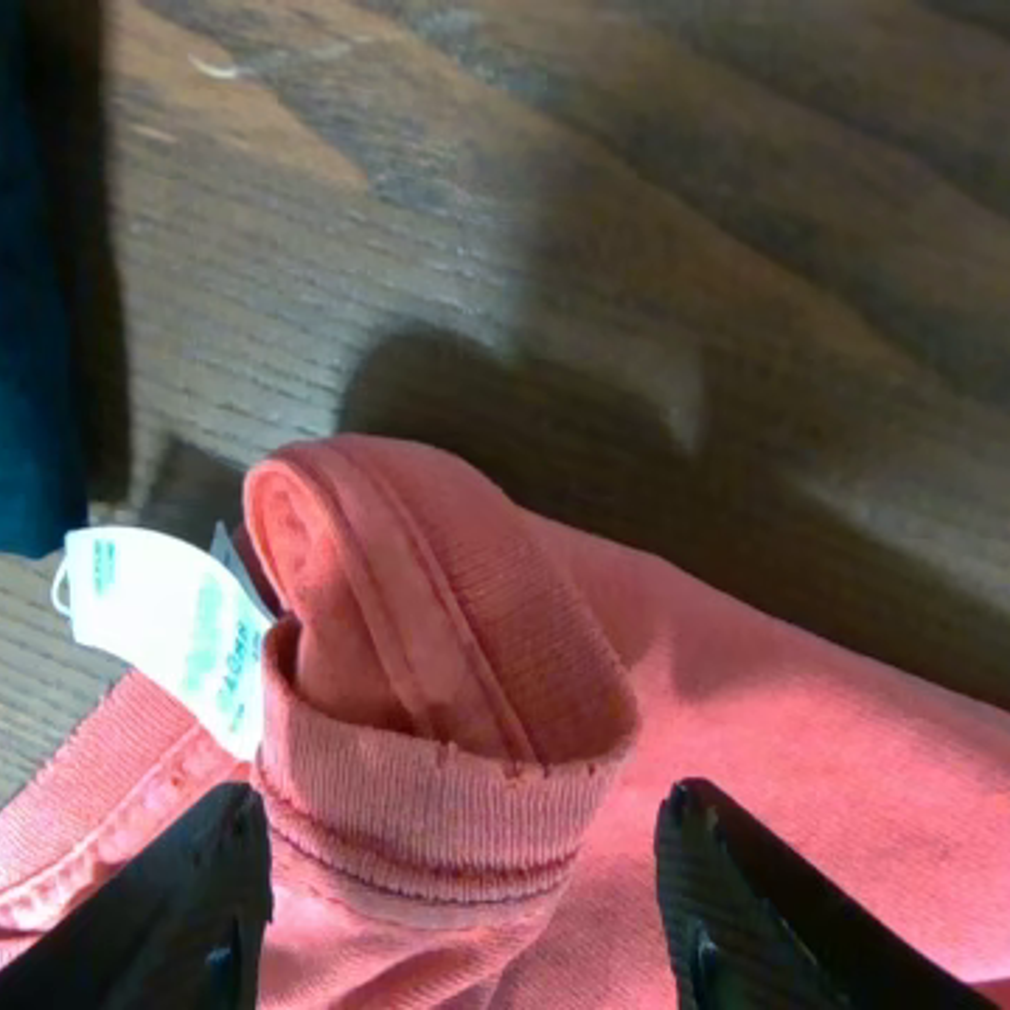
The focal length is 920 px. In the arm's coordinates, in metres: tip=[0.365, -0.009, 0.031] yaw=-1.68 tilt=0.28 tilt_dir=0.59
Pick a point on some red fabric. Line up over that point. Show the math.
Red fabric: at (486, 635)
Where the gripper would land: (457, 822)
Error right in the image ≈ 0.001 m
Error up in the image ≈ 0.017 m
Image right, in the arm's axes = (cos(yaw), sin(yaw)) = (cos(-1.68), sin(-1.68)) = (-0.109, -0.994)
Image up, in the arm's axes = (-sin(yaw), cos(yaw)) = (0.994, -0.109)
Move = error right * image right + error up * image up = 0.001 * (-0.109, -0.994) + 0.017 * (0.994, -0.109) = (0.017, -0.003) m
Target = tip + move = (0.365, -0.009) + (0.017, -0.003) = (0.382, -0.012) m
Distance to move = sqrt(0.017^2 + (-0.003)^2) = 0.017 m
Lined up to begin with (within 0.02 m)? 0.017 < 0.02, so yes
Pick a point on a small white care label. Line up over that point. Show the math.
Small white care label: at (161, 607)
Where the gripper would land: (457, 822)
Error right in the image ≈ -0.052 m
Error up in the image ≈ 0.008 m
Image right, in the arm's axes = (cos(yaw), sin(yaw)) = (cos(-1.68), sin(-1.68)) = (-0.109, -0.994)
Image up, in the arm's axes = (-sin(yaw), cos(yaw)) = (0.994, -0.109)
Move = error right * image right + error up * image up = -0.052 * (-0.109, -0.994) + 0.008 * (0.994, -0.109) = (0.014, 0.051) m
Target = tip + move = (0.365, -0.009) + (0.014, 0.051) = (0.379, 0.042) m
Distance to move = sqrt(0.014^2 + 0.051^2) = 0.053 m
Lined up to begin with (within 0.02 m)? 0.053 >= 0.02, so no
